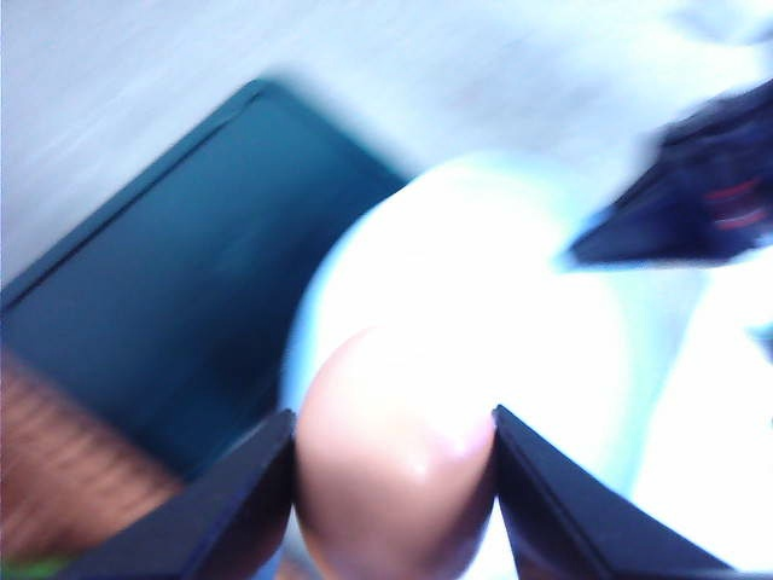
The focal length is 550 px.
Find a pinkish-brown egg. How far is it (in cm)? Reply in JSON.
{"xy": [395, 431], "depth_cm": 9.9}
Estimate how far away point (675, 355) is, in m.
0.422
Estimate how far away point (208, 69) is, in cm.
41.3
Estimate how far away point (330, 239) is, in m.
0.385
